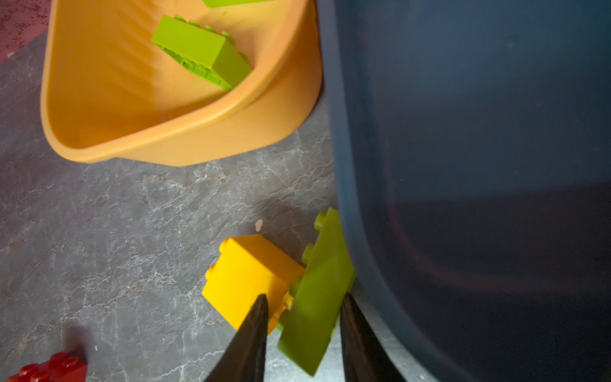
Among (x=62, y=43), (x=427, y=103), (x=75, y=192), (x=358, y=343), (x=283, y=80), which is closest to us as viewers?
(x=358, y=343)

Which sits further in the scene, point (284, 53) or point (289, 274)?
point (289, 274)

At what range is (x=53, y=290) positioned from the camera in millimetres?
200

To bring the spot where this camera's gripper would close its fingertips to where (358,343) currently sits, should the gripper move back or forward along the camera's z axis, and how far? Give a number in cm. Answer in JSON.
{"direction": "back", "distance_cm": 2.7}

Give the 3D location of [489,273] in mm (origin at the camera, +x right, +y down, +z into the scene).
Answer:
(84, 37, 96)

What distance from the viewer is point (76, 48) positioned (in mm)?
142

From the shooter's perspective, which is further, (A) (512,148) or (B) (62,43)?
(B) (62,43)

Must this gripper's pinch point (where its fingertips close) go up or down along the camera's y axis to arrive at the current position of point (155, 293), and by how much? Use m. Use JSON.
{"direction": "down", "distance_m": 0.025}

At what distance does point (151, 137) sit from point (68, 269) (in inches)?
8.25

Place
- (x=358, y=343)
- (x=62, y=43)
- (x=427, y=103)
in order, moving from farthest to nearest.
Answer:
(x=62, y=43)
(x=427, y=103)
(x=358, y=343)

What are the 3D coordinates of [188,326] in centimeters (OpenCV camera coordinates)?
(-7.8, 9.1, 14.8)

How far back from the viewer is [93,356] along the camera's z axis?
0.565ft

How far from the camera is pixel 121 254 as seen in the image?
178 millimetres

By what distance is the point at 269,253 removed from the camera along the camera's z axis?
11.7 cm

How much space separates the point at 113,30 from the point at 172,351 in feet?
0.739

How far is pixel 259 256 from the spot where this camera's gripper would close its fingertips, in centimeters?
3.0

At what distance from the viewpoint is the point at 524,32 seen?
0.343 ft

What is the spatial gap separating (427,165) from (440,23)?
0.075 metres

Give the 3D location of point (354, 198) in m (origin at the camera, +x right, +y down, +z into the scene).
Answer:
(0.014, 0.003, 0.058)

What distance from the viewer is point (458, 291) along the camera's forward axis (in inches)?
3.78

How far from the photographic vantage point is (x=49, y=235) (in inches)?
8.46

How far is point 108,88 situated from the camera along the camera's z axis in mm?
154

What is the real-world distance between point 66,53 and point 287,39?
0.534 feet

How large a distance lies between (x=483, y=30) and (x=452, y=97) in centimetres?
3.6

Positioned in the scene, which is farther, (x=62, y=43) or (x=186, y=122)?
(x=62, y=43)

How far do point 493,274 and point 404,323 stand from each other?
0.076 meters

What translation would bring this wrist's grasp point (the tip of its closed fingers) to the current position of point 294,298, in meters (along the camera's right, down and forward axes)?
(-0.002, -0.004, 0.000)
